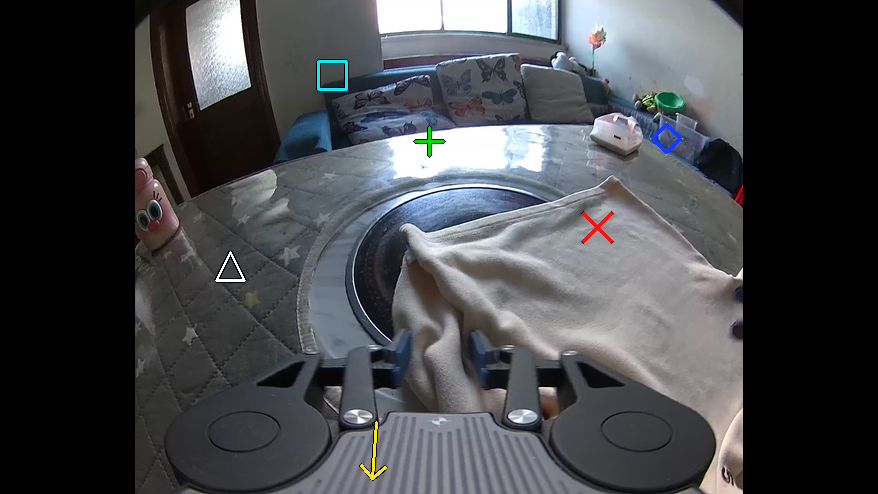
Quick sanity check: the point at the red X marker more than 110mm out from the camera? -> yes
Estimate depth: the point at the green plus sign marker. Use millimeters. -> 443
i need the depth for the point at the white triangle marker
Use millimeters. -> 239
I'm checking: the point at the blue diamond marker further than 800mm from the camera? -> yes
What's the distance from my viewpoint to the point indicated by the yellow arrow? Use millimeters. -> 41
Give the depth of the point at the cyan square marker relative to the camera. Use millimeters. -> 1385
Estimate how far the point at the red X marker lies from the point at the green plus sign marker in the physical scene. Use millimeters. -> 310
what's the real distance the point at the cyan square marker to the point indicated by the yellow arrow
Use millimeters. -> 1957
